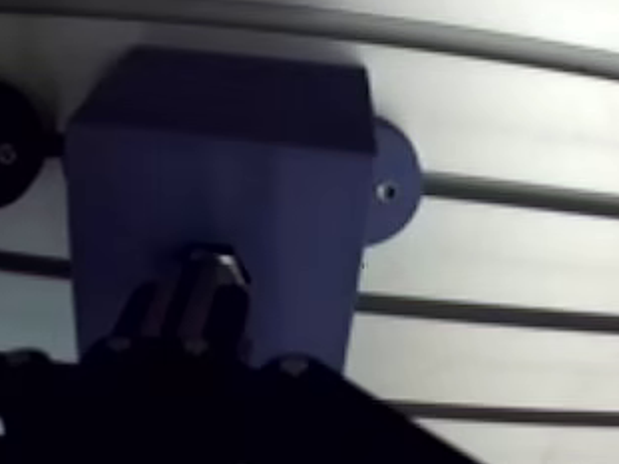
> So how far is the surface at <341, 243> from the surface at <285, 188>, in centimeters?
roughly 2.0 cm
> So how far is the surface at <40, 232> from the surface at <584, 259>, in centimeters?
roughly 19.9 cm
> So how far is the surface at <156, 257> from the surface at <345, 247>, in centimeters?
roughly 4.7 cm
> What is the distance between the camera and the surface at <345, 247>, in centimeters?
About 18.6 cm from the camera.
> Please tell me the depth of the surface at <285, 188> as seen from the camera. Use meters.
The surface at <285, 188> sits about 0.179 m away.
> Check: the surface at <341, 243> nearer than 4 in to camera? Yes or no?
No
